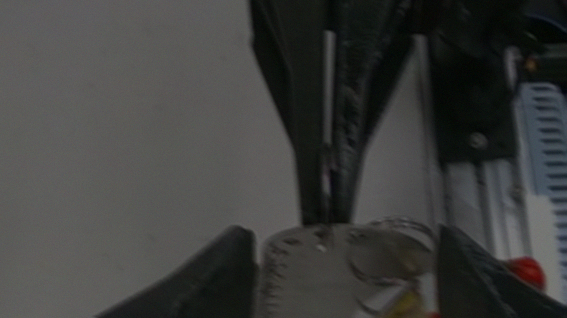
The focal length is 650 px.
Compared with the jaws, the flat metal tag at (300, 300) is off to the left.
